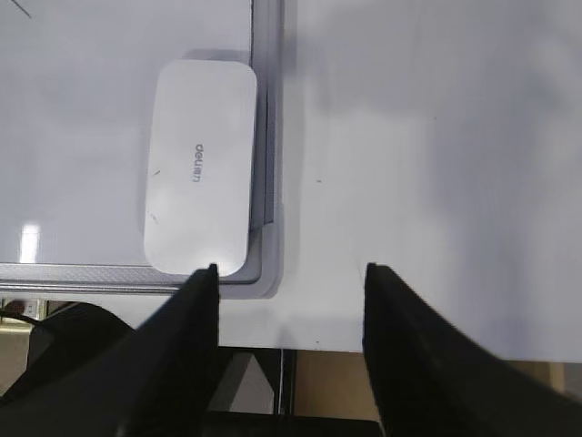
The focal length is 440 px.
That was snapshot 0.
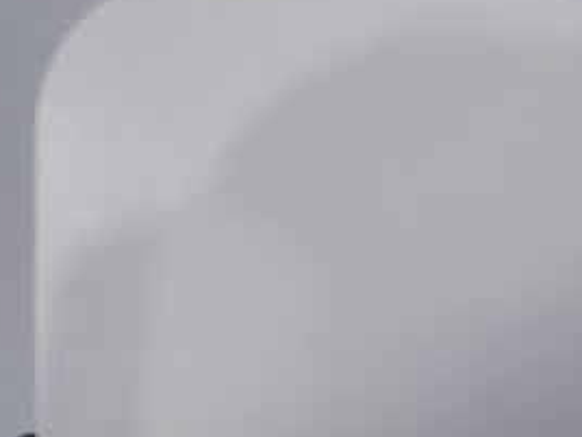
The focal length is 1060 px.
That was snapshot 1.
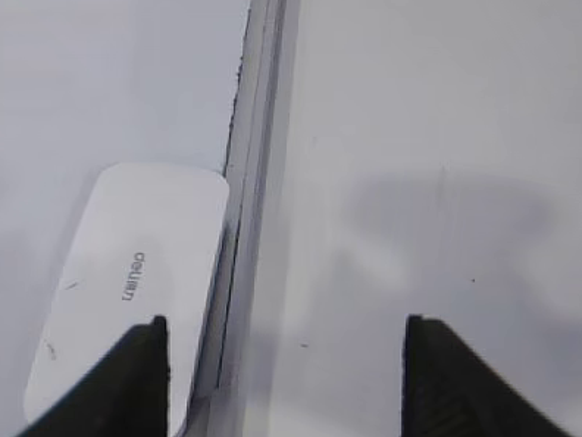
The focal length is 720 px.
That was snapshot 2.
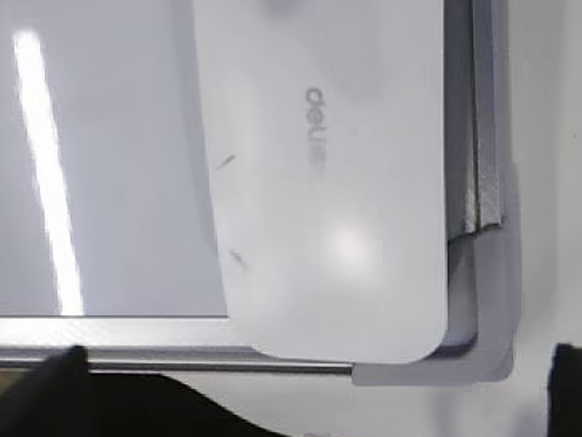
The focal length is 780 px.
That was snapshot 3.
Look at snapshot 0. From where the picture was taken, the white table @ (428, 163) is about 29.8 cm away.
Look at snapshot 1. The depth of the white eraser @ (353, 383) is 10.2 cm.
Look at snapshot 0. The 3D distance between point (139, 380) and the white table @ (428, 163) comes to 26.0 cm.
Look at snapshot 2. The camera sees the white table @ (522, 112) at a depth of 40.8 cm.
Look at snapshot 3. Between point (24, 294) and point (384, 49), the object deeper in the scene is point (24, 294).
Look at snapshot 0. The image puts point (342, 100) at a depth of 30.3 cm.
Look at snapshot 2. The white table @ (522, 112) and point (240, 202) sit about 17.2 cm from each other.
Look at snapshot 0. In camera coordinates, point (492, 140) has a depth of 29.7 cm.
